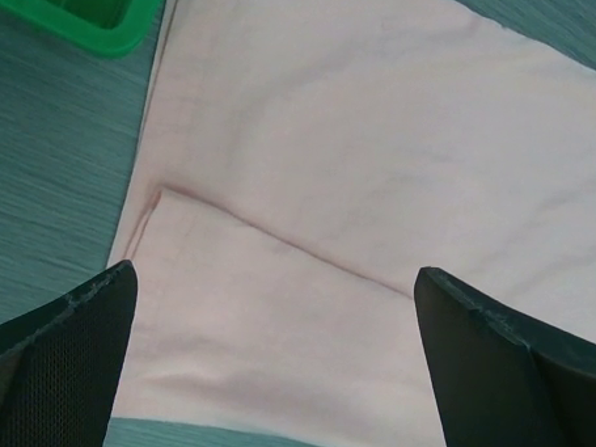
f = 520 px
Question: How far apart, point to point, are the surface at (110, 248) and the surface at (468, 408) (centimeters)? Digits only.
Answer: 24.0

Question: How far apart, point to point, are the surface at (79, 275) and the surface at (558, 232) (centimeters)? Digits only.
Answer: 35.6

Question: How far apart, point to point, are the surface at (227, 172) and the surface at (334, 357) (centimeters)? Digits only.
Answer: 14.7

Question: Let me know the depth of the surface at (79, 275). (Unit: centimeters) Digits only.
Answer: 29.4

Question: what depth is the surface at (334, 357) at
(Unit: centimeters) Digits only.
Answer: 35.6

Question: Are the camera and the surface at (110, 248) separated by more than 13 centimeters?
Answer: yes

